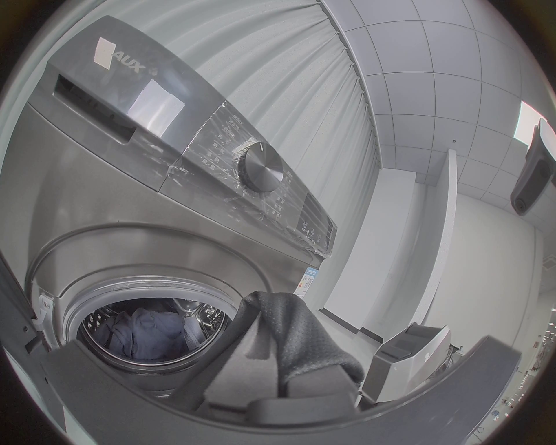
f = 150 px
The distance from the camera to the spot at 372,250 is 2.1 metres.
The distance from the camera to the spot at 360,283 is 2.0 metres.
The distance from the camera to the spot at 403,236 is 1.9 metres.
The distance from the camera to the spot at 180,146 is 0.1 metres.
The distance from the camera to the spot at 263,263 is 0.2 metres.
The distance from the camera to the spot at 331,159 is 1.2 metres.
The camera sees the spot at 376,304 at a depth of 1.8 metres.
